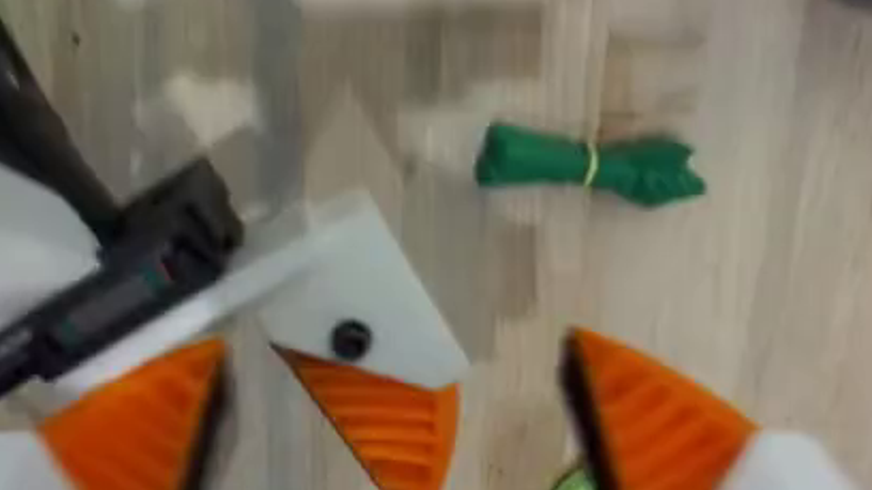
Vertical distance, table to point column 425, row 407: 6.9 inches
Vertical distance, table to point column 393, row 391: 6.9 inches
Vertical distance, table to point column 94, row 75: 0.0 inches
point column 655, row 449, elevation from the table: 10.6 inches
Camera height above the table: 14.5 inches
